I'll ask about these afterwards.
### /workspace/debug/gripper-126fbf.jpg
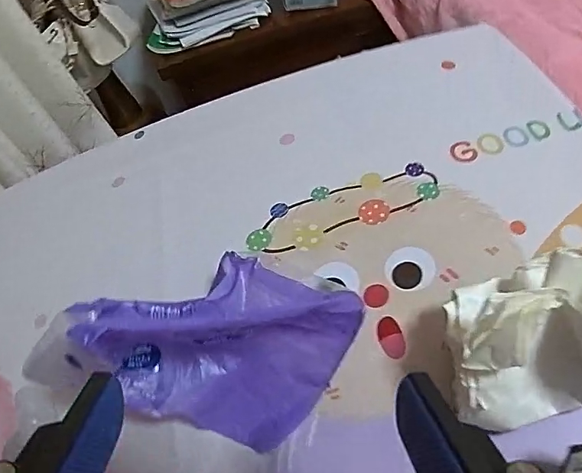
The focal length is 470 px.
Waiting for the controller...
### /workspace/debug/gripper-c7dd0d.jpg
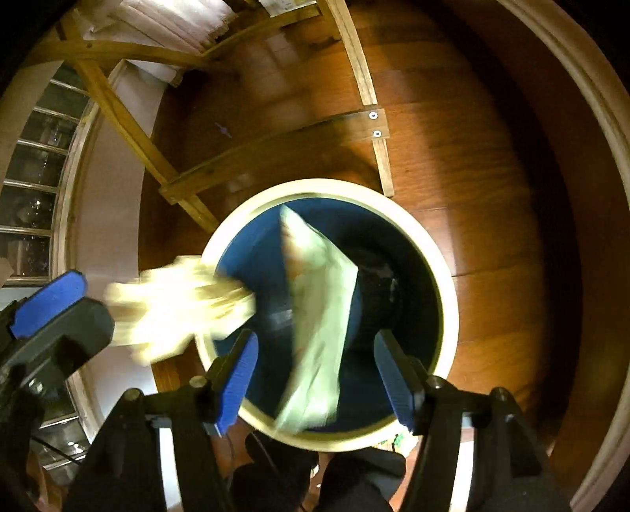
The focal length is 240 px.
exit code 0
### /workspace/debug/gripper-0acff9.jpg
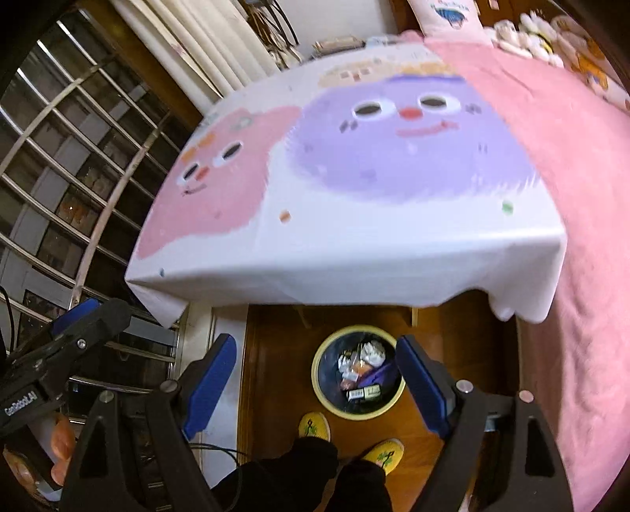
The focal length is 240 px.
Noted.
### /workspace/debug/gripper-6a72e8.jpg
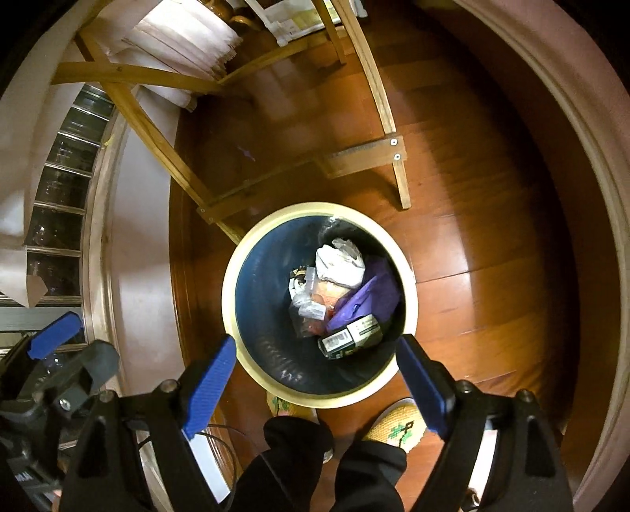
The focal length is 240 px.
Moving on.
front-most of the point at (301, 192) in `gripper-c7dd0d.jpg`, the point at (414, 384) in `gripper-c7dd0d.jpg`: The point at (414, 384) in `gripper-c7dd0d.jpg`.
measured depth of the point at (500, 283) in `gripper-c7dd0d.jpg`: 33.7 centimetres.
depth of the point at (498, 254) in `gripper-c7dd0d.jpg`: 33.8 centimetres.
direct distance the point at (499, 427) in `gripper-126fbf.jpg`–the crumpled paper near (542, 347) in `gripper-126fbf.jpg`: 4.7 centimetres.
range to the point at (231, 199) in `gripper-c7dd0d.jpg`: 50.5 centimetres.
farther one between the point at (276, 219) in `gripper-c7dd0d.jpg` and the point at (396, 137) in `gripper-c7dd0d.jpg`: The point at (396, 137) in `gripper-c7dd0d.jpg`.
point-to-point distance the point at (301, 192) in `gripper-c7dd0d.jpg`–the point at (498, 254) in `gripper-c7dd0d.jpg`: 37.1 centimetres.
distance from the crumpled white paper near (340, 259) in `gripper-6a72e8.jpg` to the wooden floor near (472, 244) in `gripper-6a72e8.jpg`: 28.6 centimetres.
